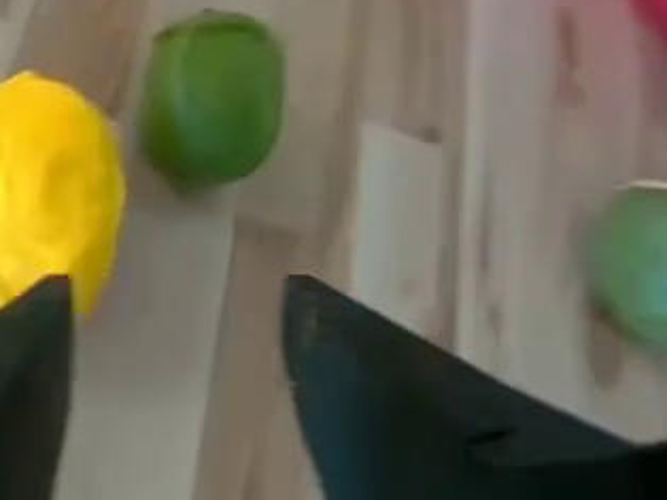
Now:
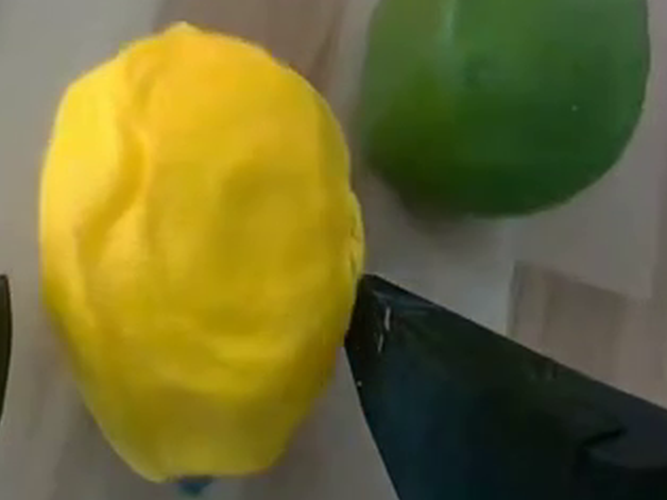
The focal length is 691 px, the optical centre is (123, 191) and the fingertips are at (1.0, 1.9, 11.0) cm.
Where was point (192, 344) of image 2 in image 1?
[29, 248]
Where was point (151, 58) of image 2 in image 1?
[7, 93]
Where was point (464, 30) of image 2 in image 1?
[184, 78]
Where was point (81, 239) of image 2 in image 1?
out of view
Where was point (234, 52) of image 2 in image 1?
[53, 90]
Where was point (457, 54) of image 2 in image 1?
[180, 90]
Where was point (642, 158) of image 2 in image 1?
[311, 150]
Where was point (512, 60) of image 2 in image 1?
[209, 94]
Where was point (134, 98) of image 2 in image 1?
out of view
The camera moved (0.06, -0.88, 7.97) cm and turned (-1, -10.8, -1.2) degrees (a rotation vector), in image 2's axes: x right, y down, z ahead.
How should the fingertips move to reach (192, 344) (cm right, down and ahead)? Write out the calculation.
In image 1: (29, 248)
Lens distortion: small
Corrected for the turn = (29, 248) rotated by (1, 10.8, 1.2) degrees = (159, 235)
Parallax in y = 235 - 344 = -109 px
Pixels from centre = 235 - 191 = 44 px
Depth = (focal length * move down - pixels from centre * move ahead) / parallax = (691 * (-0.88) - 44 * 7.97) / (-109) = (-608.08 - 350.68) / (-109) = -958.76 / (-109) = 8.8 cm
Right of the camera = (x - centre x) * depth / focal length = (192 - 123) * 8.8 / 691 = 0.9 cm
Down from the camera = (y - centre y) * depth / focal length = (344 - 191) * 8.8 / 691 = 1.9 cm
Offset = (right, down, depth) - fingertips = (0.9, 1.9, 8.8) - (1.0, 1.9, 11.0) = (-0.1, 0.0, -2.2) cm
Between the fingers? yes
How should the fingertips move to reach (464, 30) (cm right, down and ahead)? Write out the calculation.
In image 1: (184, 78)
Lens distortion: small
Corrected for the turn = (184, 78) rotated by (1, 10.8, 1.2) degrees = (322, 64)
Parallax in x = 322 - 464 = -142 px
Pixels from centre = 322 - 123 = 199 px
Depth = (focal length * move right - pixels from centre * move ahead) / parallax = (691 * 0.06 - 199 * 7.97) / (-142) = (41.46 - 1586.03) / (-142) = -1544.57 / (-142) = 10.9 cm
Right of the camera = (x - centre x) * depth / focal length = (464 - 123) * 10.9 / 691 = 5.4 cm
Down from the camera = (y - centre y) * depth / focal length = (30 - 191) * 10.9 / 691 = -2.5 cm
Offset = (right, down, depth) - fingertips = (5.4, -2.5, 10.9) - (1.0, 1.9, 11.0) = (4.4, -4.4, -0.1) cm
Between the fingers? no
